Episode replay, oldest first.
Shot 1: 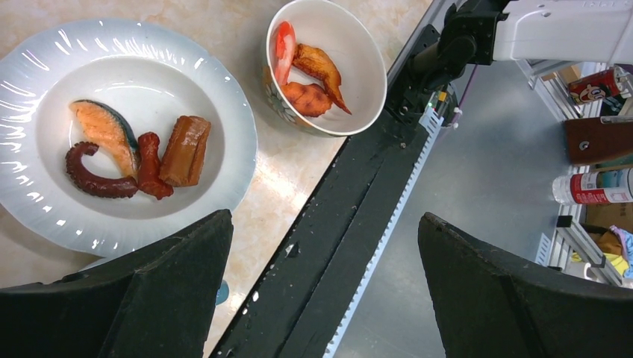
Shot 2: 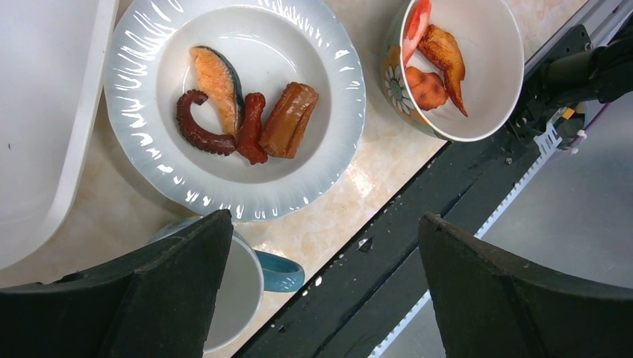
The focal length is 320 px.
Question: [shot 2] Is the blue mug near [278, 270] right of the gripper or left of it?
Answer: Left.

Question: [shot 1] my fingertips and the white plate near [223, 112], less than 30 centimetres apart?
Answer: Yep.

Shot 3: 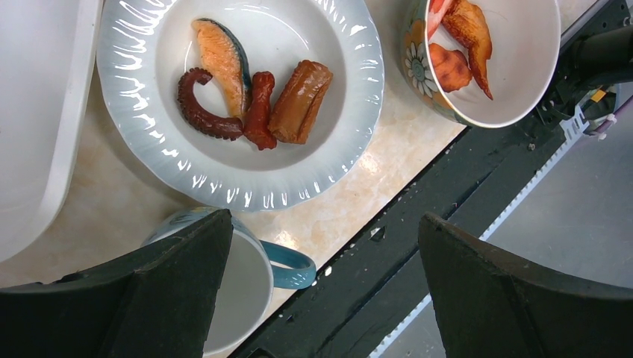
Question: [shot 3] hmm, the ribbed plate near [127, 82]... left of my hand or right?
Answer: Left.

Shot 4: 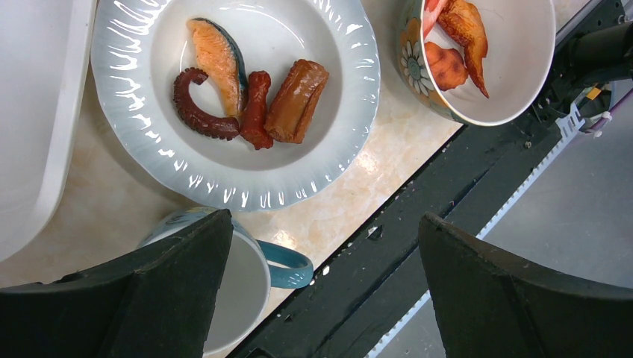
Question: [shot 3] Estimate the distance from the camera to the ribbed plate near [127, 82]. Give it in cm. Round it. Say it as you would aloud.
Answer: Twenty-one centimetres.

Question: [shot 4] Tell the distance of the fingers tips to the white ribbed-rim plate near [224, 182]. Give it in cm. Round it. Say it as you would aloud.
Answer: Twelve centimetres.

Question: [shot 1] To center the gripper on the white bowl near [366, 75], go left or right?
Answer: Right.

